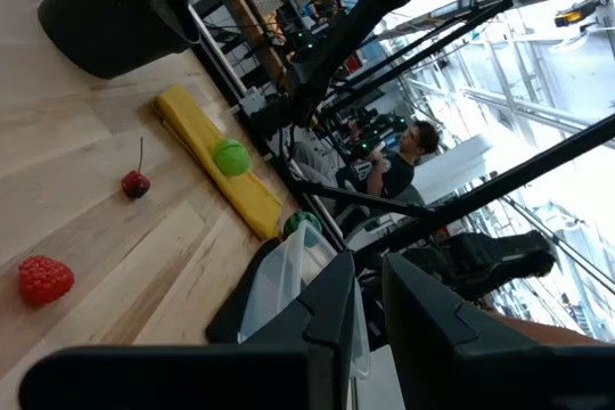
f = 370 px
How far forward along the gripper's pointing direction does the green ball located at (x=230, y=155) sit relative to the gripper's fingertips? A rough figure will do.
about 15 inches
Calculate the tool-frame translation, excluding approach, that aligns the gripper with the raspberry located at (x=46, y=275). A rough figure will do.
left: 7 inches and down: 2 inches
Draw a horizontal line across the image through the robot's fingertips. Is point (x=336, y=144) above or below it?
above
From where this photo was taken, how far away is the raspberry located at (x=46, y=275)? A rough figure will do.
about 8 inches
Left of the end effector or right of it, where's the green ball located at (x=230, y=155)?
left
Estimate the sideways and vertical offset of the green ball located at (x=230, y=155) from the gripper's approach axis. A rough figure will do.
left: 6 inches and down: 2 inches
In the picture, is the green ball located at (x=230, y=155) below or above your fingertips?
above
